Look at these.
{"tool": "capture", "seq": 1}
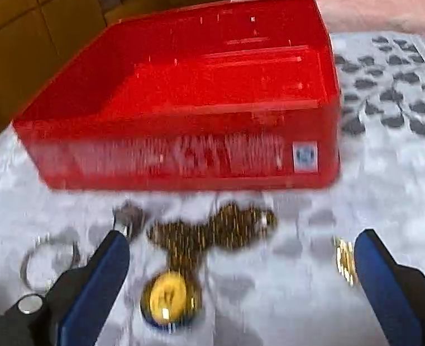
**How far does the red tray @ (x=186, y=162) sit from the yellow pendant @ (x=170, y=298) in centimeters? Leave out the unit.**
8.8

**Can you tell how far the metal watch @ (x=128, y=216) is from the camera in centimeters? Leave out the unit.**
22.3

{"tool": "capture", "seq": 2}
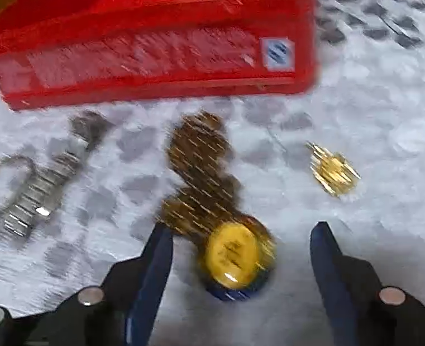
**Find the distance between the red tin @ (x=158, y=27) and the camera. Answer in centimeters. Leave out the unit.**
17.4

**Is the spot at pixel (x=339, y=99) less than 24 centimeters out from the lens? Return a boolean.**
True

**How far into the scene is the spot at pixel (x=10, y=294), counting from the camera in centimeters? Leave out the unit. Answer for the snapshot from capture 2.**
15.2

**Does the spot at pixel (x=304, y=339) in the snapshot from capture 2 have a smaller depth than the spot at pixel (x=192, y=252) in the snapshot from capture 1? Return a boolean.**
True

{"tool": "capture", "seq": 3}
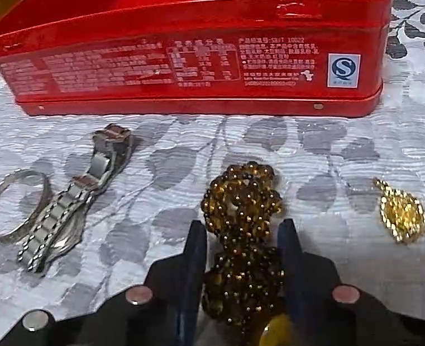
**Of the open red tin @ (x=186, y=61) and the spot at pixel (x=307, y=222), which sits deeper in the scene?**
open red tin @ (x=186, y=61)

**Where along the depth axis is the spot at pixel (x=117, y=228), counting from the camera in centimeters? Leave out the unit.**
15.6

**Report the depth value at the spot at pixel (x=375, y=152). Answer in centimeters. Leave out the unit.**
15.0

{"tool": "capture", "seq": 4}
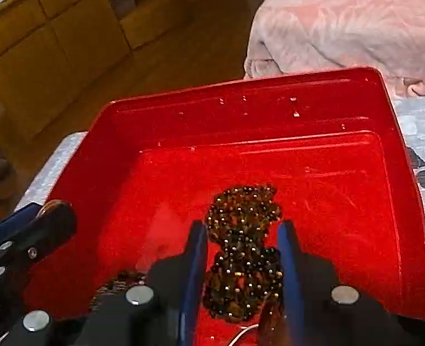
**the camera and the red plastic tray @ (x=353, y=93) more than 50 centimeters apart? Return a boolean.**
False

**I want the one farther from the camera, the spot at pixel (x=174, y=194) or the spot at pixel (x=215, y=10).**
spot at pixel (x=215, y=10)

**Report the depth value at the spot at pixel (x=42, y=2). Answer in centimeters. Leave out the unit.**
129.8

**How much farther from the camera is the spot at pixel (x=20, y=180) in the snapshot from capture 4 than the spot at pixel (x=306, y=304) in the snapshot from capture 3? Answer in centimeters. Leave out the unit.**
130.9

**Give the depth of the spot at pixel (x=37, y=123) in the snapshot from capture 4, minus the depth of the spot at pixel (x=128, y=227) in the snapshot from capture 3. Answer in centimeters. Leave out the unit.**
130.8

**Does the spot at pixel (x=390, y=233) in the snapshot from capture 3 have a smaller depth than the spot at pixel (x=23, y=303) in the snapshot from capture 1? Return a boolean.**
False

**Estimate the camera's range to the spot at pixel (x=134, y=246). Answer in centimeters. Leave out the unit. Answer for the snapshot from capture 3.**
14.9

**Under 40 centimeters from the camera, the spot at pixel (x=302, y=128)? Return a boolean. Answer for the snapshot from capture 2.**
True

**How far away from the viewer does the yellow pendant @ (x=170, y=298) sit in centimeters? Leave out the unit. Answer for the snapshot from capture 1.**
17.8

